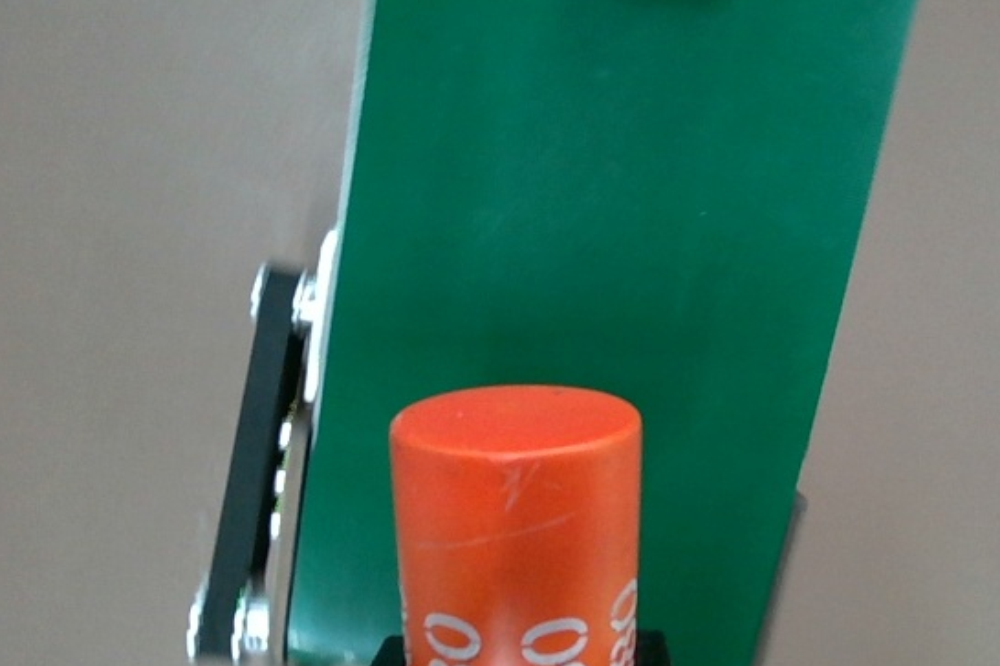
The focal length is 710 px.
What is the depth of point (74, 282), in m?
0.25
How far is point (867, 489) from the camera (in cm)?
30.9
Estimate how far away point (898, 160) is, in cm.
28.1
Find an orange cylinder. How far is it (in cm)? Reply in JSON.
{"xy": [521, 597], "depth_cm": 11.8}
